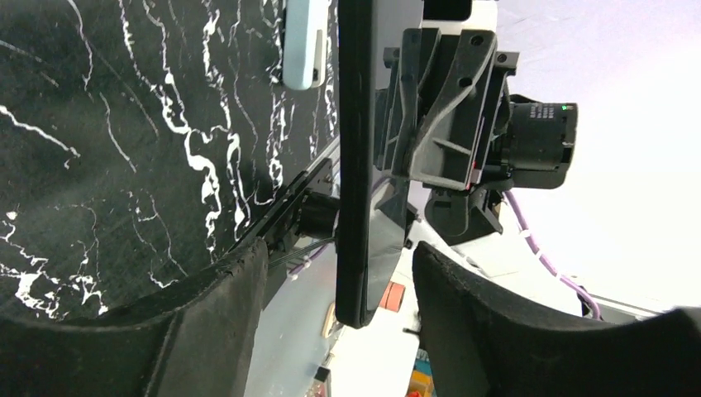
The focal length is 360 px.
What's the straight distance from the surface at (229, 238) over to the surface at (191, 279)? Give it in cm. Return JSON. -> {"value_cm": 27.1}
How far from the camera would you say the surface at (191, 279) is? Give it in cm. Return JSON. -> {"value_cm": 9.7}
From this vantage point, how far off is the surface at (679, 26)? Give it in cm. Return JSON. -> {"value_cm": 44.2}
